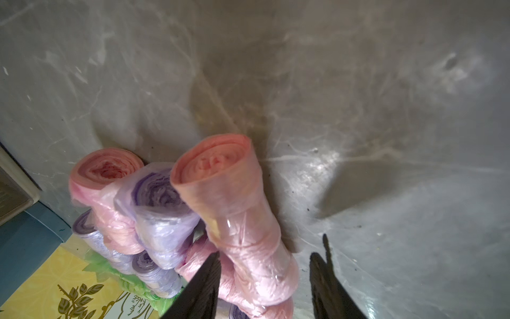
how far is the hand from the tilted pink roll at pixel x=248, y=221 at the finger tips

Close to 30mm.

